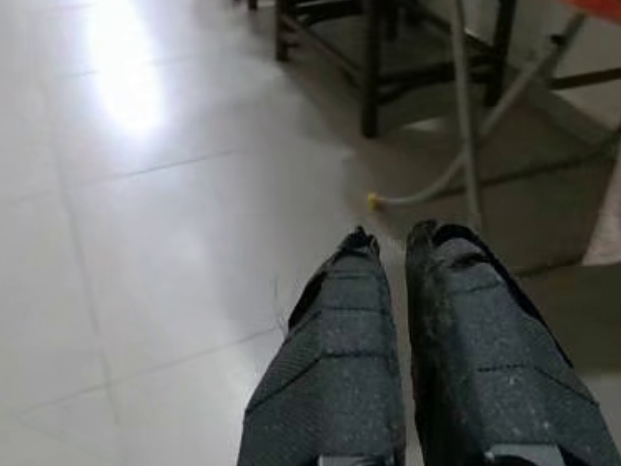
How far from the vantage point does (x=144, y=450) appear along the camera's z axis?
999 mm

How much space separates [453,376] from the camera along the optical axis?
0.066 meters

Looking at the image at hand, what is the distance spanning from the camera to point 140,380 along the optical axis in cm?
108.9

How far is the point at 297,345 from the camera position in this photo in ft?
0.251

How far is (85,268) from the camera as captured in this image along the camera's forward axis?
128.1 cm

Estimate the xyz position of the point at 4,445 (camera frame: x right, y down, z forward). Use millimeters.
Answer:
(-423, 293, 1002)

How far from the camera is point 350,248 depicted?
9.7 centimetres

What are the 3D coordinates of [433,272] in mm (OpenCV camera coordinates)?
(15, 5, 83)

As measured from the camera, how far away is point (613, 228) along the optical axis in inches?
22.16

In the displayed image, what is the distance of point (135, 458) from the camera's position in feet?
3.238

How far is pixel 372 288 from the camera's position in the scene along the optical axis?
0.274 ft
